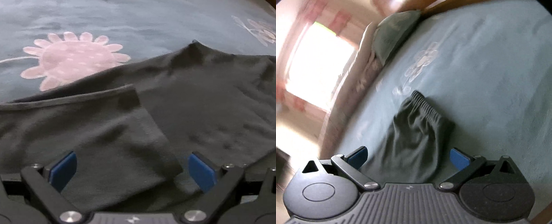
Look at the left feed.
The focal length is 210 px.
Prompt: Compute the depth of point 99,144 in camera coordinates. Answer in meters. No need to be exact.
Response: 0.19 m.

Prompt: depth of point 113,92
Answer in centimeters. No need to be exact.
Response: 22 cm.

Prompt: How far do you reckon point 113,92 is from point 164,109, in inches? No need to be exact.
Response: 2 in.

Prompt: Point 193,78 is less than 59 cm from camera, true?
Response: Yes.

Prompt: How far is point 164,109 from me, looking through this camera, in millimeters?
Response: 234 mm.

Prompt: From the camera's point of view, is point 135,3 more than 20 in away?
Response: No.

